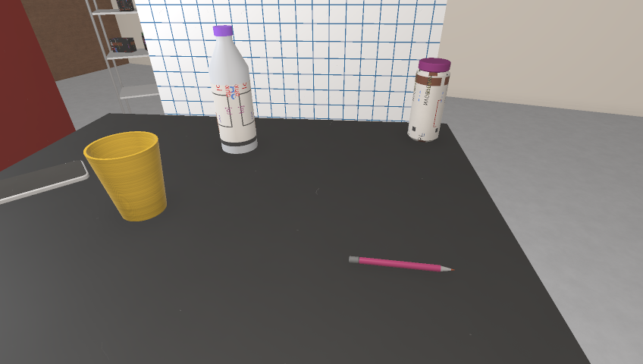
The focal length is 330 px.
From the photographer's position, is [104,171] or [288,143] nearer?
[104,171]

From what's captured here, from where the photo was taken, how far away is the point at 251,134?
61.3 centimetres

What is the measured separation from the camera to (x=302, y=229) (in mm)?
429

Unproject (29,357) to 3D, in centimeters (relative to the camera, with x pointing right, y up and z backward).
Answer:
(-25.2, -15.2, -28.6)

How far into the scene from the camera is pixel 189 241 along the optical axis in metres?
0.411

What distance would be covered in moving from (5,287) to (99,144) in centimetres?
18.5

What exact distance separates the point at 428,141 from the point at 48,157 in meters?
0.715

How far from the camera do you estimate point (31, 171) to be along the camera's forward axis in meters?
0.564

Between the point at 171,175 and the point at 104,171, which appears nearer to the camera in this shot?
the point at 104,171

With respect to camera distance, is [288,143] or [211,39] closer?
[288,143]

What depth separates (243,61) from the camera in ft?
1.834

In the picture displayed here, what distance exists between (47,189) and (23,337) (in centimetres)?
28.7

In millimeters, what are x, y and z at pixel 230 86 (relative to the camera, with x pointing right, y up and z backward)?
(-151, 159, -551)

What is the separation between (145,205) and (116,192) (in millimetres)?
37

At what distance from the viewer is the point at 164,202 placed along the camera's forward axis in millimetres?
466

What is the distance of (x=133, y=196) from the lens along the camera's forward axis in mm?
420

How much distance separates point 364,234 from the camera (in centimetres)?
42.0

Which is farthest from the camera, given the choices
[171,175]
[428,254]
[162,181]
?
[171,175]

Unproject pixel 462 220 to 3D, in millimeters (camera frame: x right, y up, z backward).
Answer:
(190, -51, -444)

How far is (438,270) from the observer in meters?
0.362

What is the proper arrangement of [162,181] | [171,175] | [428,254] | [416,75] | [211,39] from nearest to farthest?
[428,254] → [162,181] → [171,175] → [416,75] → [211,39]

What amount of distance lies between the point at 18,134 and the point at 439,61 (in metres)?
0.876

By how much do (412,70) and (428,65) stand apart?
36.4 cm
